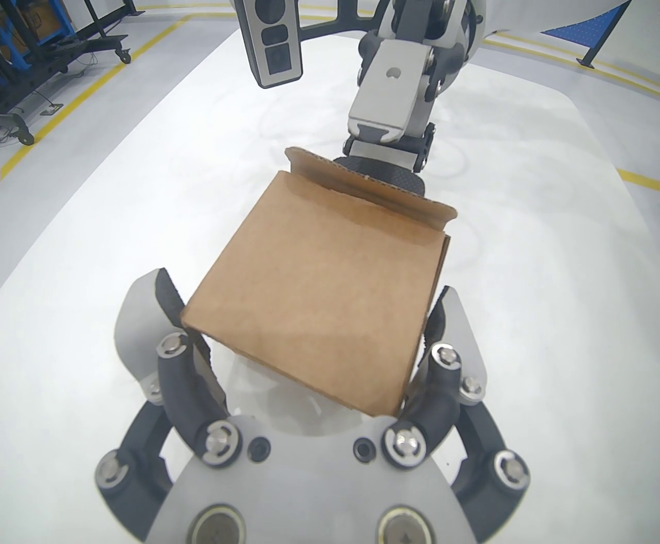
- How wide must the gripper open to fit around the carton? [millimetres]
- about 84 mm
